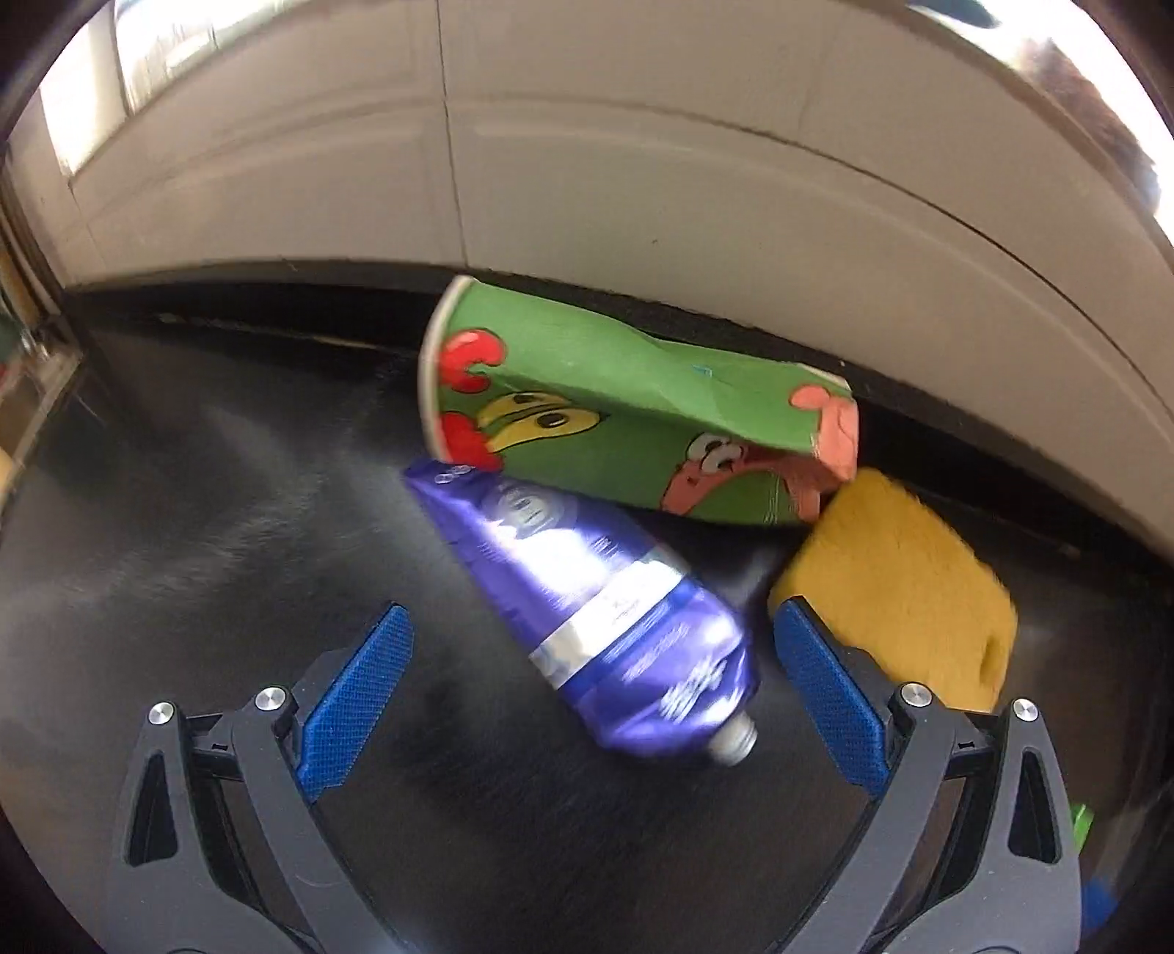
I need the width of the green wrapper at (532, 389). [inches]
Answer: 2.1 in
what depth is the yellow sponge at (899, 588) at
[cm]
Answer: 12.2 cm
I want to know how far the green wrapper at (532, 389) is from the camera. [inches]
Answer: 4.9 in
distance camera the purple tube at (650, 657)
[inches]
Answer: 4.8 in
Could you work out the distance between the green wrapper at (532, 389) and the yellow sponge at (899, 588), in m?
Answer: 0.134 m
